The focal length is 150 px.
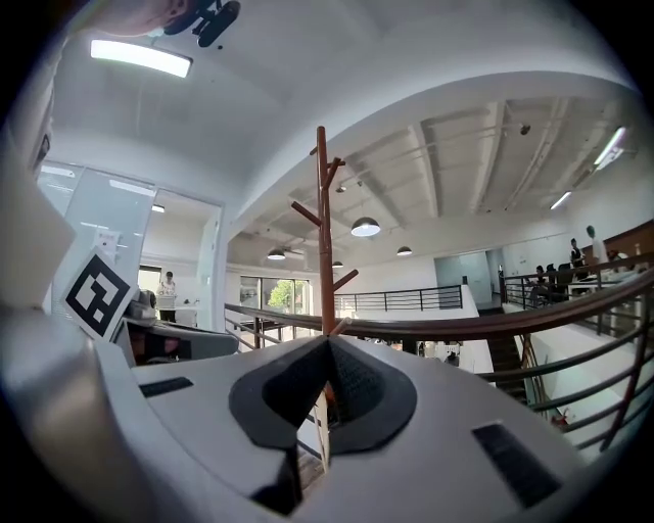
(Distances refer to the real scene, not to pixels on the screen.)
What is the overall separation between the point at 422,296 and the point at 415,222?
112.93 inches

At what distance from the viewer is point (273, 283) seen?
6170mm

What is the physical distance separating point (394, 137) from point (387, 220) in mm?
3135

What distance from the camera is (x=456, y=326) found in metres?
0.44

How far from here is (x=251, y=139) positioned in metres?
2.11

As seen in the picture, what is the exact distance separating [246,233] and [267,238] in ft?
2.65

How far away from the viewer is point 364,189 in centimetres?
360.1

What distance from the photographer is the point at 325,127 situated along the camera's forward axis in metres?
1.05

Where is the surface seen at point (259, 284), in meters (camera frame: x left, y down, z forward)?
(2.802, 0.987, 5.784)

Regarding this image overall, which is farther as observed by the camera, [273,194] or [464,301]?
[464,301]

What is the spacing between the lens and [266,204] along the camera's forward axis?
1.73 m

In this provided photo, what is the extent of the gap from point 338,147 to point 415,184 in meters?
3.67

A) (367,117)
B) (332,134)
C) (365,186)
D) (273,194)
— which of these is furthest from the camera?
(365,186)

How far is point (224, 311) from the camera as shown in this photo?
1764mm

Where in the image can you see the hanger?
(319,430)

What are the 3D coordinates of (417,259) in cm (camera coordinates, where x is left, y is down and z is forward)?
(-339.2, 0.9, 548.2)

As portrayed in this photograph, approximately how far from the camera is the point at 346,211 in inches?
189.93

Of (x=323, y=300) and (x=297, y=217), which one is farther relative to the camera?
(x=297, y=217)
